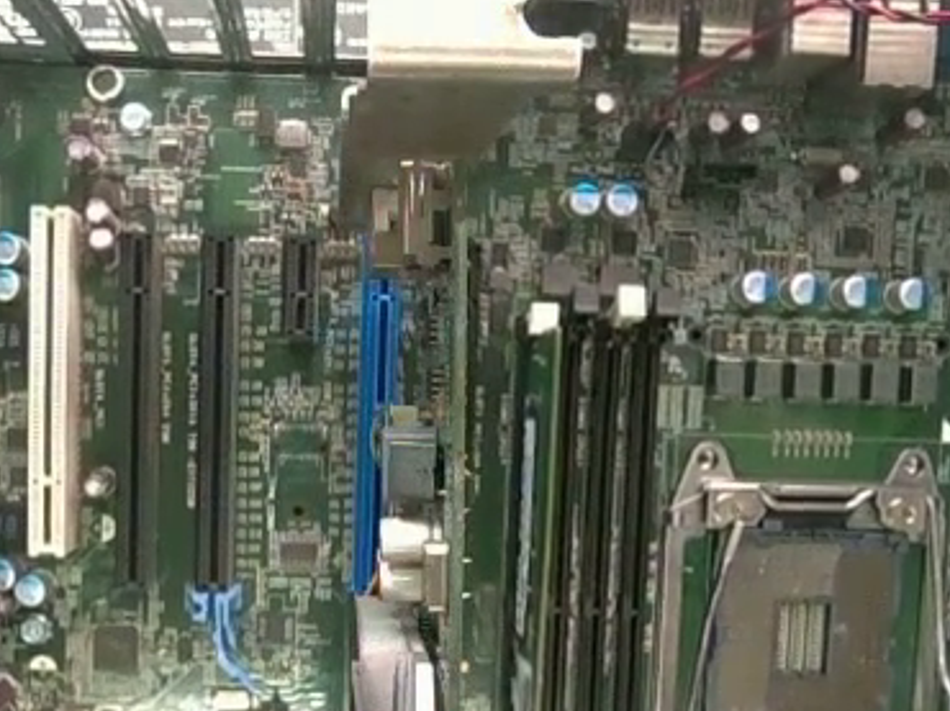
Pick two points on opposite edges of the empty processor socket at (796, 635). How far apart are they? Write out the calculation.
True span ≈ 7.7 cm
Edges: (660, 632), (939, 639)
Span in pixels = √((939 - 660)² + (639 - 632)²) = 279 px
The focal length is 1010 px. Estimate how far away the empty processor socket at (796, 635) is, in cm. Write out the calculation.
Distance = focal length × true span / span in pixels = 1010 × 7.7 / 279 = 27.9 cm
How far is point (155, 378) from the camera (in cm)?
26.1
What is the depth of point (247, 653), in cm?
26.7
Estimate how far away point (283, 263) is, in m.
0.256
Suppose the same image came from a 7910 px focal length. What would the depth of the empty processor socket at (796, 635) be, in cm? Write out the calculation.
Distance = focal length × true span / span in pixels = 7910 × 7.7 / 279 = 218.3 cm
